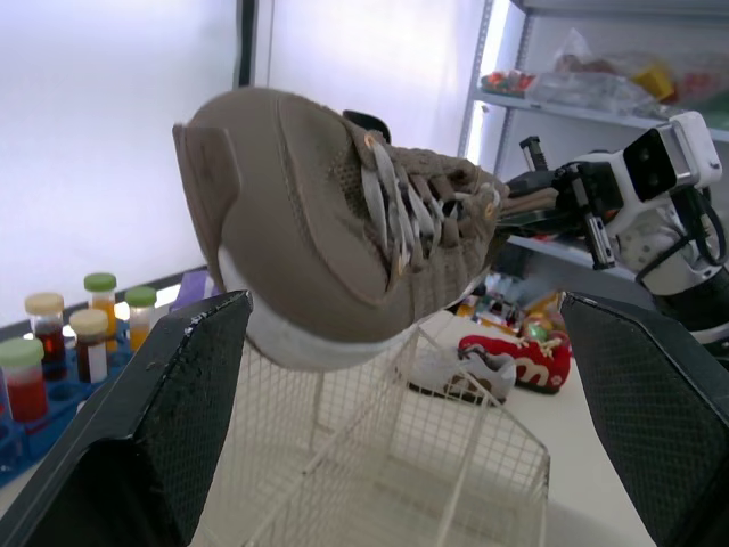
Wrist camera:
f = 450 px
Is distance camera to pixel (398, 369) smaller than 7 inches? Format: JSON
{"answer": false}
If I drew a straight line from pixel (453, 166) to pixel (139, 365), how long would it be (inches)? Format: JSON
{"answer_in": 8.5}
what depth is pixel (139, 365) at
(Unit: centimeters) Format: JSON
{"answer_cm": 6.5}
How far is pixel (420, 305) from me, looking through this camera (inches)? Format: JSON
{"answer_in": 7.9}
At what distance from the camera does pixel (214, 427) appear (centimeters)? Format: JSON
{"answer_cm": 7.8}
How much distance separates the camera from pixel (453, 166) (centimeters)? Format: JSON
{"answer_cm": 25.1}
